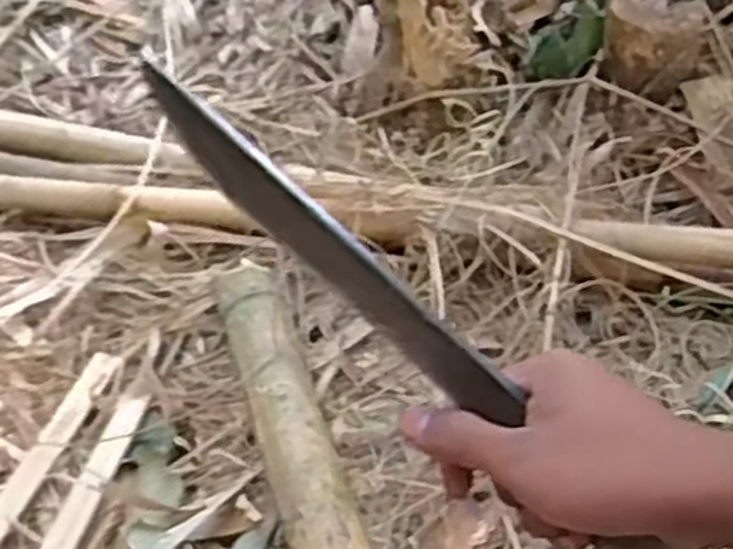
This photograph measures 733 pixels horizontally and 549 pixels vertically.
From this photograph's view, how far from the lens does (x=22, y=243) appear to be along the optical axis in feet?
3.87

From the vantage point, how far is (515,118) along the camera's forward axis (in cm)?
117.1

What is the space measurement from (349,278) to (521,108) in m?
0.83

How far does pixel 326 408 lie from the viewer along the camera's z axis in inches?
37.03

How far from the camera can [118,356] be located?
1.04 meters

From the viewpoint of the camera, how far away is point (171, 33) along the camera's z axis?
1552 mm

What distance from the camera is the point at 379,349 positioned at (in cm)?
100.5

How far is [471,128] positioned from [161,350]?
1.418ft

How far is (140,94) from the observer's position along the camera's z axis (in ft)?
4.75

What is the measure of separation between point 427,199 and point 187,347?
0.30 m

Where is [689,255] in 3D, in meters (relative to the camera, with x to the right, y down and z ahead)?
(0.329, -0.021, 0.916)

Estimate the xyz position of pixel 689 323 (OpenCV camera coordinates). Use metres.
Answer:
(0.339, 0.051, 0.940)

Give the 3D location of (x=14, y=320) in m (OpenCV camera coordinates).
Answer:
(-0.361, 0.052, 1.093)

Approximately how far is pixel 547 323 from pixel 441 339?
54.8 centimetres

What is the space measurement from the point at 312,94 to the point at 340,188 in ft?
1.15

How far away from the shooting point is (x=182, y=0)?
1594mm

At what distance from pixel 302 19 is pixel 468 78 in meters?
0.43

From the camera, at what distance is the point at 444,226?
974mm
